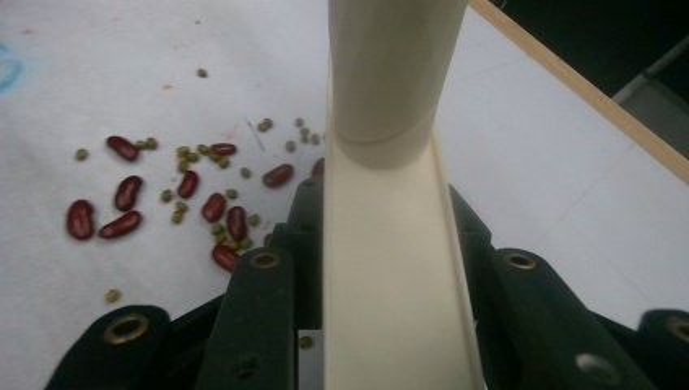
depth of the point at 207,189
15.7 centimeters.

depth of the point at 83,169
14.6 centimeters.

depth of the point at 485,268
7.4 centimeters.

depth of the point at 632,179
26.6 centimeters.

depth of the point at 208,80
19.5 centimeters.

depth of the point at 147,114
17.0 centimeters.

